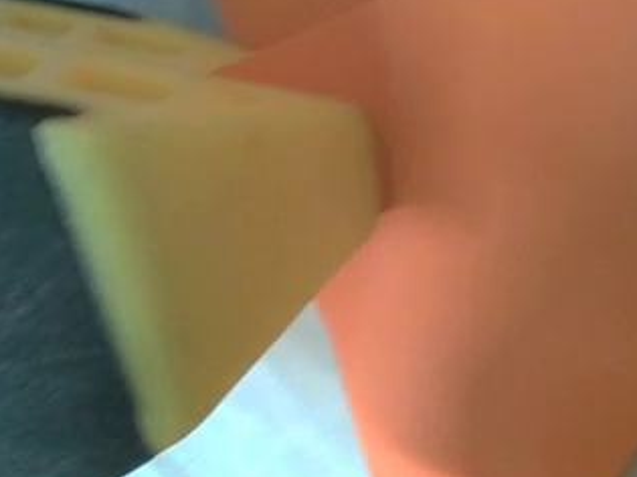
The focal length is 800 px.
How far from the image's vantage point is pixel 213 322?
0.070 m

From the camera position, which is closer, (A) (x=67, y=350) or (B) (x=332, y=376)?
(A) (x=67, y=350)

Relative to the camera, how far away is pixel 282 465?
13.3cm

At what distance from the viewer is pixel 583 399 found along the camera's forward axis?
85 mm

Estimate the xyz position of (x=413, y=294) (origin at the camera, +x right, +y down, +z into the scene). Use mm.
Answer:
(12, 7, 100)

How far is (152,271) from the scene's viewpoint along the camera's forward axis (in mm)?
63

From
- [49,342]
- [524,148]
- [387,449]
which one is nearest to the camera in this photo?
[49,342]

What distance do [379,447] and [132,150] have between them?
67 mm

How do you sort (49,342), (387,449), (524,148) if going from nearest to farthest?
(49,342) < (524,148) < (387,449)

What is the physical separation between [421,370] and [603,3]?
51mm

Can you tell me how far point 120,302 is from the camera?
0.062 m

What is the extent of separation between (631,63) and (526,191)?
0.018 m

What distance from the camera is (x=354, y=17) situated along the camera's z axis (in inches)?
3.68

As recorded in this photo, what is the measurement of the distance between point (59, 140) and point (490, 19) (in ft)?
0.150

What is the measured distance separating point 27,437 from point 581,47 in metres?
0.060

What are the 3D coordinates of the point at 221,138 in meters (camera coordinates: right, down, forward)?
(-0.008, -0.009, 0.069)

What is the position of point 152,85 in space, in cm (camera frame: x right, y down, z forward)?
(-1.7, -1.5, 8.1)

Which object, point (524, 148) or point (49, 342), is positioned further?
point (524, 148)

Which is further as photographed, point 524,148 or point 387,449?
point 387,449

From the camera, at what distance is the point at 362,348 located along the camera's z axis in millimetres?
110

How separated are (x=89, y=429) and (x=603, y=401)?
52mm

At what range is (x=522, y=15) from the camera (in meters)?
0.078

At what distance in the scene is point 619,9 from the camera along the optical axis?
0.071m
